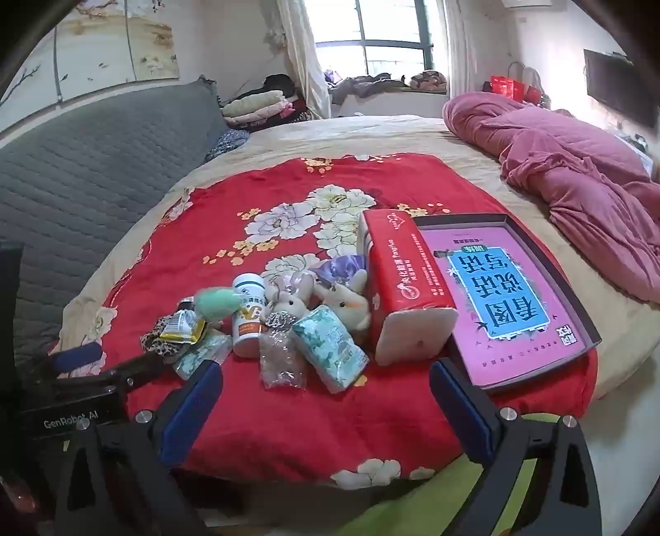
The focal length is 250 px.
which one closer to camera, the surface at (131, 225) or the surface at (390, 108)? The surface at (131, 225)
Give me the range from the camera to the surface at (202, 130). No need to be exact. Around 47 inches
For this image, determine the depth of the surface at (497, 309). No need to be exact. Around 11 inches
